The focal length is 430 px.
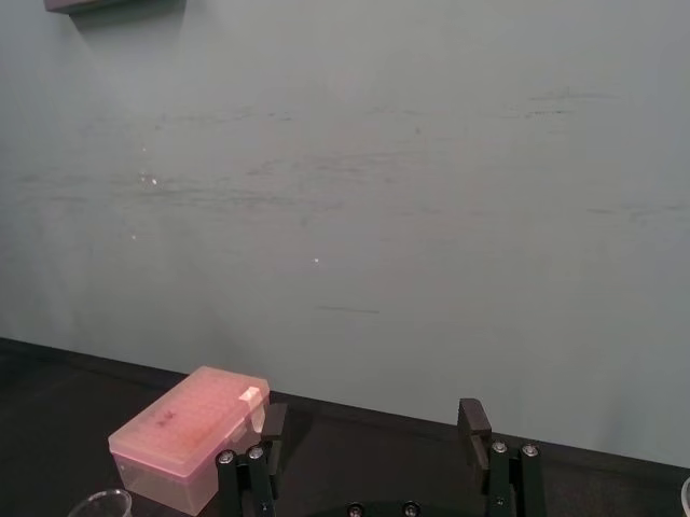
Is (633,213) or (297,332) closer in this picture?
(633,213)

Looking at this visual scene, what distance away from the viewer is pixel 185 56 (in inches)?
26.91

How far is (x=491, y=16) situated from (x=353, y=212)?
32.1 cm

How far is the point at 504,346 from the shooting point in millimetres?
663

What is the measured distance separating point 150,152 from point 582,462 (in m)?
0.793

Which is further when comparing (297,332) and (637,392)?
(297,332)

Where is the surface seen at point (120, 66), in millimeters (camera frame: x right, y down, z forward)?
(-399, -348, 733)

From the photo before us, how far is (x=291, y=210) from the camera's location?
2.335 ft

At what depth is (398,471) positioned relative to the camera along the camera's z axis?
1.190 feet

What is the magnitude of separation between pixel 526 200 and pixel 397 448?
14.90 inches

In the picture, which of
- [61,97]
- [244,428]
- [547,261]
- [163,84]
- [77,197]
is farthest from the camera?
[77,197]

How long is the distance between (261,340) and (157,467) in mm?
510

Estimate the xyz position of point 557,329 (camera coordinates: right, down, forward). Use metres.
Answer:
(0.309, 0.095, 0.626)

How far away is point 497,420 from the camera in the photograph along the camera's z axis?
2.332ft

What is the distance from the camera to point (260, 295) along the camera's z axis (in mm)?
796

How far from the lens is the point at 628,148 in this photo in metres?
0.521

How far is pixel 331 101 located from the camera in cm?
62.8

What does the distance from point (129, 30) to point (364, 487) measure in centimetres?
77.7

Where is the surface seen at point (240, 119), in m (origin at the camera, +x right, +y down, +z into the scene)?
(-0.176, -0.238, 0.687)

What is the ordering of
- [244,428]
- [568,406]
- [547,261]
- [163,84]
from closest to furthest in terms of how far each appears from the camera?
[244,428] → [547,261] → [568,406] → [163,84]

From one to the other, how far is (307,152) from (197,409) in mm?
429

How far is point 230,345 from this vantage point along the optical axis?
2.846 feet

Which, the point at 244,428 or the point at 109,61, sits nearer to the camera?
the point at 244,428
